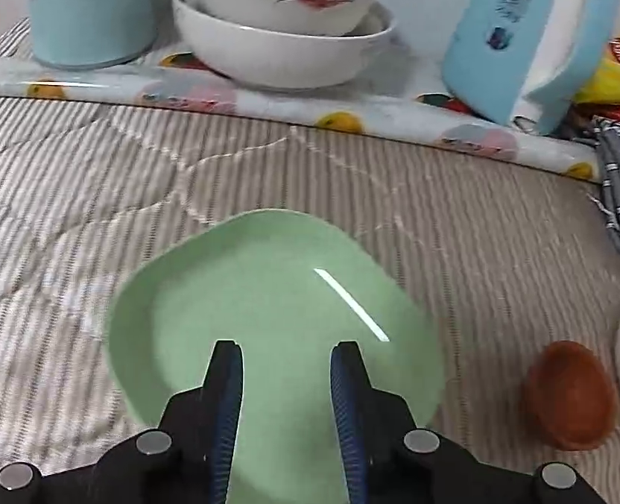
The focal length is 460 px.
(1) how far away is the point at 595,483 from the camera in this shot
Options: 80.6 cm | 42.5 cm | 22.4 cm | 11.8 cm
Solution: 22.4 cm
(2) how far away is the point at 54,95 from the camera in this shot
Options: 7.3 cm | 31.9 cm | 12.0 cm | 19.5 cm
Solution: 31.9 cm
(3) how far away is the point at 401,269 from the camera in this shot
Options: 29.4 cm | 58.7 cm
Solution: 29.4 cm
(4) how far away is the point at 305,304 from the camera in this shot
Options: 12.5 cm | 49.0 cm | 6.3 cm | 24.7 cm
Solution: 24.7 cm
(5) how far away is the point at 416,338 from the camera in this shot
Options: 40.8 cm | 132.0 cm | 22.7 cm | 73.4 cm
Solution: 22.7 cm
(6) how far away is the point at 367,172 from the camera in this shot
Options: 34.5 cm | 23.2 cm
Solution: 34.5 cm
